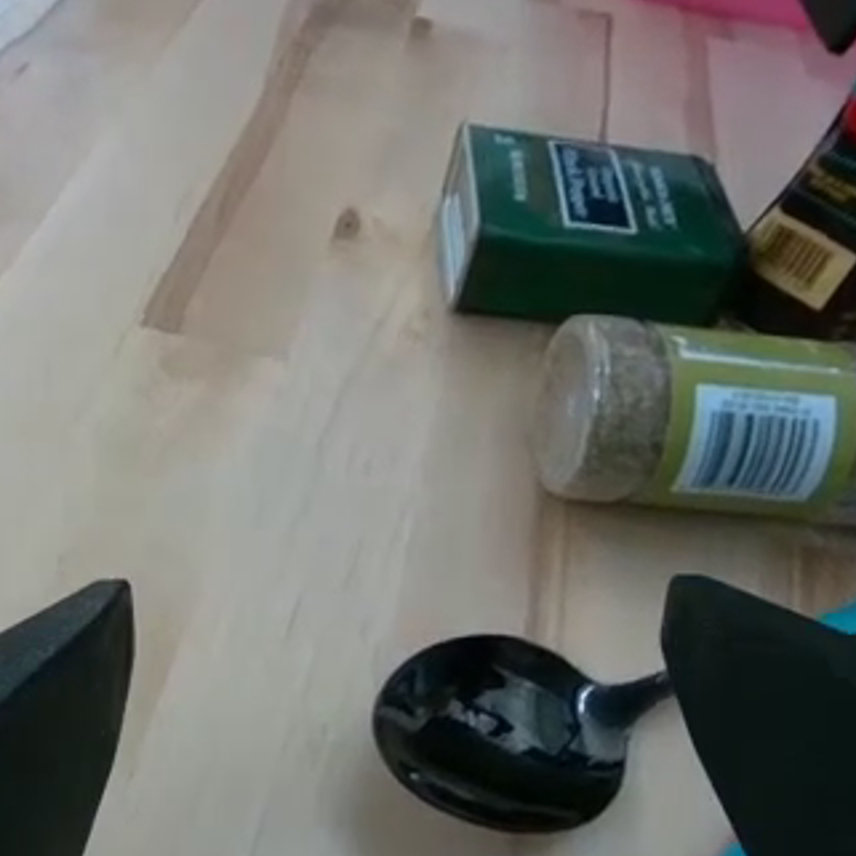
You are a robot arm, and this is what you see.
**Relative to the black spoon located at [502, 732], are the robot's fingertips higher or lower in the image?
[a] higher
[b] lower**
a

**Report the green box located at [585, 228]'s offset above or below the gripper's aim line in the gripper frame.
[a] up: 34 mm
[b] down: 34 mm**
a

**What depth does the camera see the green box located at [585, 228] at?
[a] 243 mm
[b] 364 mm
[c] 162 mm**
a

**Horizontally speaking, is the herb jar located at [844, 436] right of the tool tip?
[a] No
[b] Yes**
b

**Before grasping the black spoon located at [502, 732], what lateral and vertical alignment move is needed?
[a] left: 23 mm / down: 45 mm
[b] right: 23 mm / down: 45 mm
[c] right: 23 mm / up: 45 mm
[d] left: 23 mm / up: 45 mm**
b

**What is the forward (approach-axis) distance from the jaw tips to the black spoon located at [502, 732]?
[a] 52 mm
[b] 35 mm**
b

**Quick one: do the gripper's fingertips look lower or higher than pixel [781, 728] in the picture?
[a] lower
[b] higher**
b

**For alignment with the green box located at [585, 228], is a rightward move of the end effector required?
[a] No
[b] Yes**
b

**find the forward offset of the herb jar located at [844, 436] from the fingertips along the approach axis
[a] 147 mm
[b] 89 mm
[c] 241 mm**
b

